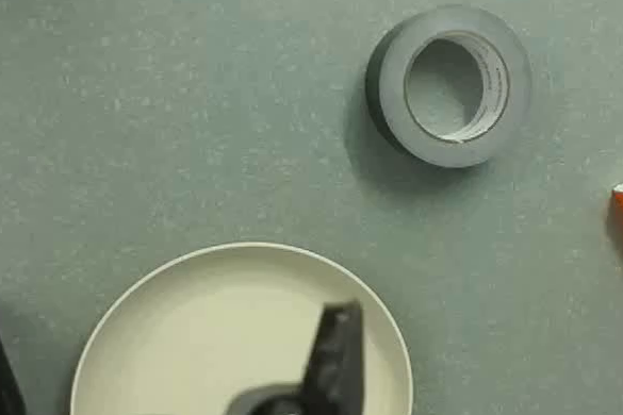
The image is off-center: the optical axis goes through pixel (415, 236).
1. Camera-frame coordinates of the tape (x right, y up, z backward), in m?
(0.037, 0.150, -0.562)
